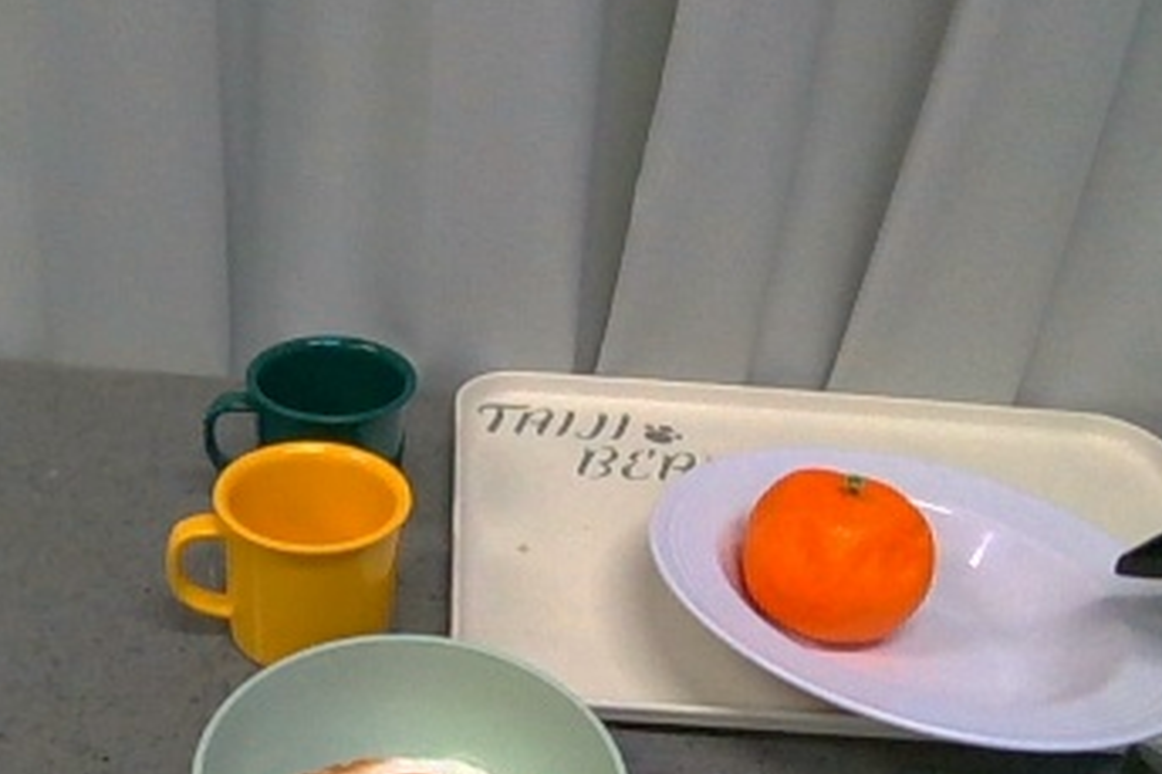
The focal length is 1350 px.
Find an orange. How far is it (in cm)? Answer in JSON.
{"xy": [836, 545], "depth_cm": 52.8}
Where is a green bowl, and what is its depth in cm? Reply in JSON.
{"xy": [393, 691], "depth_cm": 46.7}
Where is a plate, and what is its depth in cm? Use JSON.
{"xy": [1031, 654], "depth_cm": 56.9}
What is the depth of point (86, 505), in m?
0.636
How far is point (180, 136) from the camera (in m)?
0.671
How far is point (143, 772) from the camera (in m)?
0.487
